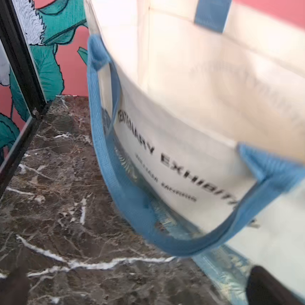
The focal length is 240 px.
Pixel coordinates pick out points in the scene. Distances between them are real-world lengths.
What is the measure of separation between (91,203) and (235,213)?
0.828 ft

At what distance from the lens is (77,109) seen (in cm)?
48.8

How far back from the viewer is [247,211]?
0.515 ft

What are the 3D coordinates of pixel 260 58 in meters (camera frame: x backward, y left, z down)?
(-0.260, -0.113, -0.093)

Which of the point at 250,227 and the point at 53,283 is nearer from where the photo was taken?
the point at 250,227

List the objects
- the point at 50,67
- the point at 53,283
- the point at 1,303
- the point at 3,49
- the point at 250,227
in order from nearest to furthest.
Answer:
1. the point at 1,303
2. the point at 250,227
3. the point at 53,283
4. the point at 3,49
5. the point at 50,67

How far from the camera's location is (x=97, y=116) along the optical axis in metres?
0.227

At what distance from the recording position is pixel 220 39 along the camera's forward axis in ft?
0.941

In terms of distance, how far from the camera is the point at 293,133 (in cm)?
26.7

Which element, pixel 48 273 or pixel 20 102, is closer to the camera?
pixel 48 273

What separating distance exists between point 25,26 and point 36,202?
0.297 meters

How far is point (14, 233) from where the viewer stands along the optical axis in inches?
12.92

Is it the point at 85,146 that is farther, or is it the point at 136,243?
the point at 85,146

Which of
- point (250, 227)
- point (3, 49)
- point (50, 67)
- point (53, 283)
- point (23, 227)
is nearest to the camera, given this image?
point (250, 227)

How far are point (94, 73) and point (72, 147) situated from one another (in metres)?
0.246

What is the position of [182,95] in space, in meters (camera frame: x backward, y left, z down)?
(-0.370, -0.044, -0.083)

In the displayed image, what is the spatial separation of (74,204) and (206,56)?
272 mm

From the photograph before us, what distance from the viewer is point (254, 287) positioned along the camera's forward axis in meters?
0.084

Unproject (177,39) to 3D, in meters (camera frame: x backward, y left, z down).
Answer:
(-0.321, -0.032, -0.143)

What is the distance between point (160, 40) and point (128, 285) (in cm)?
30.5

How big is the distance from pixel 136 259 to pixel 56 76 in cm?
37.4

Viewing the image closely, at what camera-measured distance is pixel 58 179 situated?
386 millimetres

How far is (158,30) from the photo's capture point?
326 millimetres
